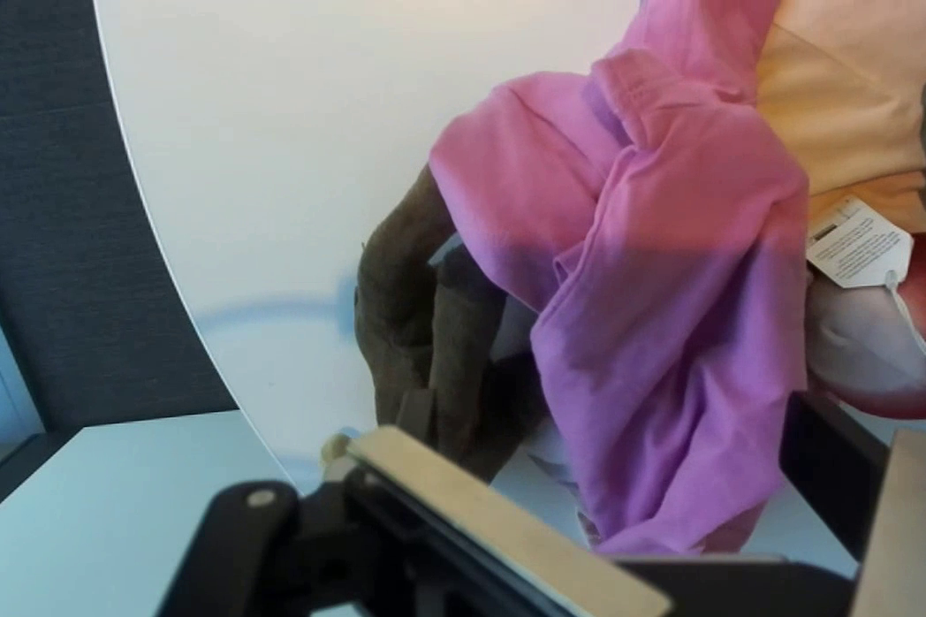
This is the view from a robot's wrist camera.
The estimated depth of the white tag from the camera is 26.7 cm.
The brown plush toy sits 27.0 cm from the camera.
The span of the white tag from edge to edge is 4.3 cm.
